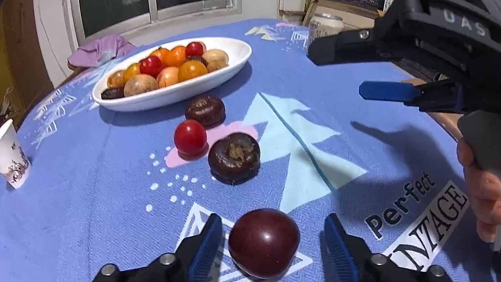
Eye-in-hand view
the smooth dark red plum seen at (263, 240) measured width: 3.5 cm
the purple cloth seen at (108, 48) depth: 67.9 cm
the smooth dark red plum seen at (263, 240) depth from viewpoint: 9.8 cm
closest between the white oval bowl and the red tomato seen at (190, 135): the red tomato
